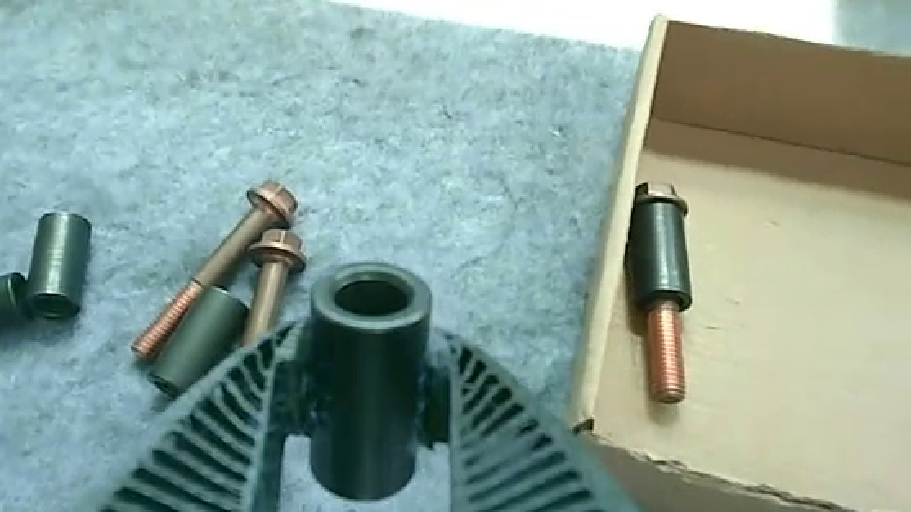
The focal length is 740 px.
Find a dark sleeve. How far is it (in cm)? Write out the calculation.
Position in the image: (367, 419)
Edges: (366, 499), (369, 262)
Span in the image = √((369 − 366)² + (499 − 262)²) = 237 px
True span ≈ 3.9 cm
Depth = focal length × true span / span in the image = 740 × 3.9 / 237 = 12.2 cm
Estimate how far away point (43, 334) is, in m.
0.252
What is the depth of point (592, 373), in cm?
18.0
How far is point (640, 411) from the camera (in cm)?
22.5
